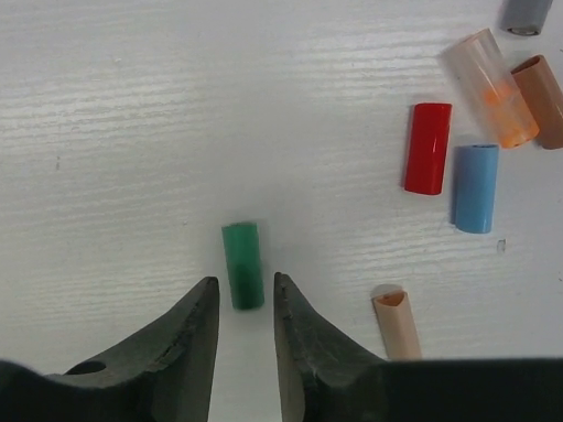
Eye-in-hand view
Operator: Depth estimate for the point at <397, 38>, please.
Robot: 0.148 metres
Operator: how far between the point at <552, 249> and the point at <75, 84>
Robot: 0.183 metres
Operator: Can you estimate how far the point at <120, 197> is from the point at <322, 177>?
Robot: 0.074 metres
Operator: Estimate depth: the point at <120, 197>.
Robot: 0.156 metres
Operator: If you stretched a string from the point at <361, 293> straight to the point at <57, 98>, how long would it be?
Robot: 0.131 metres
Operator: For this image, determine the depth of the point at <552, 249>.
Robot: 0.167 metres
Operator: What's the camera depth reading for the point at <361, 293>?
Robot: 0.168 metres
